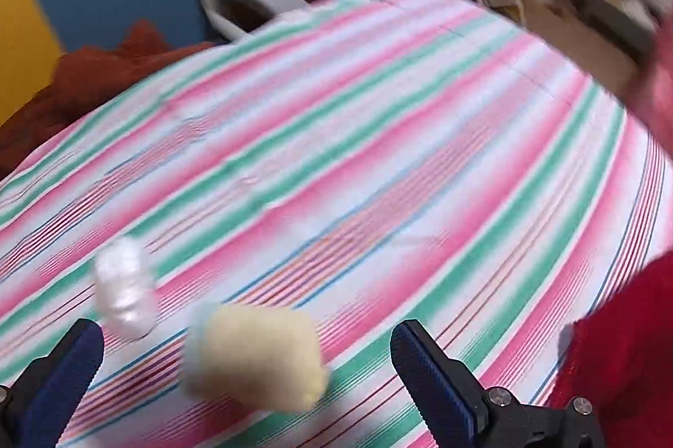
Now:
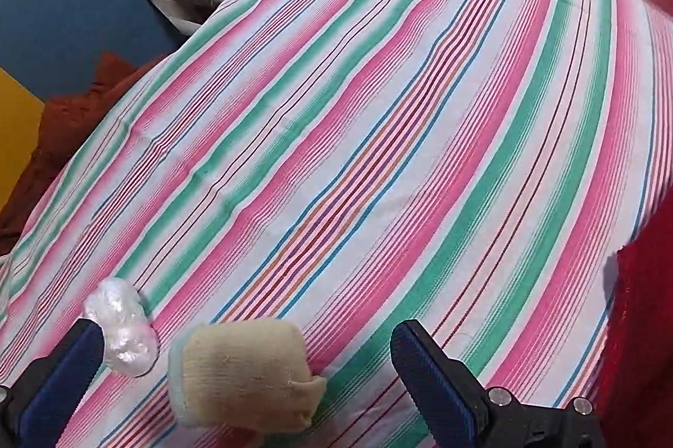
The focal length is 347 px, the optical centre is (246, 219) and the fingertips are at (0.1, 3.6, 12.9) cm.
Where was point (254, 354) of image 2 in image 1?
[276, 338]
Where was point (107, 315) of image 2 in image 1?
[117, 272]
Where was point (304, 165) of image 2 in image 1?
[336, 186]
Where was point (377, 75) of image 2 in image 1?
[413, 129]
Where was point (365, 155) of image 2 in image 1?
[392, 193]
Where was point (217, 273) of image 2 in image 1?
[236, 258]
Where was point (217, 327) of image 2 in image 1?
[239, 307]
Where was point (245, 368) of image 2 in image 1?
[266, 348]
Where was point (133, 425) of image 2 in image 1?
[119, 383]
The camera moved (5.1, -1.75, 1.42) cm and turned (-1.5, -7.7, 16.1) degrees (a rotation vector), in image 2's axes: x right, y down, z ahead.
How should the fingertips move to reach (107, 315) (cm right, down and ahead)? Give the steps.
Same point in image 1: (117, 272)
Lens distortion: too large to triangulate
Depth by eye ≈ 21.3 cm
Right of the camera ≈ -9.3 cm
Down from the camera ≈ 6.4 cm
Offset = (right, down, depth) − fingertips = (-9.3, 6.4, 21.3) − (0.1, 3.6, 12.9) = (-9.4, 2.8, 8.4) cm
Would the fingertips close on that exact spot? no
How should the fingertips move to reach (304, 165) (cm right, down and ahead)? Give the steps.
Same point in image 1: (336, 186)
Lens distortion: small
Without the rotation = (336, 186) rotated by (1.5, 7.7, -16.1) degrees = (373, 144)
Disparity in x = 373 − 304 = 69 px
Pixels from centre = 373 − 246 = 127 px
Depth = (focal length × move right − pixels from centre × move ahead) / disparity = (347 × 5.1 − 127 × 1.42) / 69 = (1769.7 − 180.34) / 69 = 1589.36 / 69 = 23.0 cm
Right of the camera = (x − centre x) × depth / focal length = (304 − 246) × 23.0 / 347 = 3.8 cm
Down from the camera = (y − centre y) × depth / focal length = (165 − 219) × 23.0 / 347 = -3.6 cm
Offset = (right, down, depth) − fingertips = (3.8, -3.6, 23.0) − (0.1, 3.6, 12.9) = (3.7, -7.2, 10.1) cm
Would the fingertips close on that exact spot? no
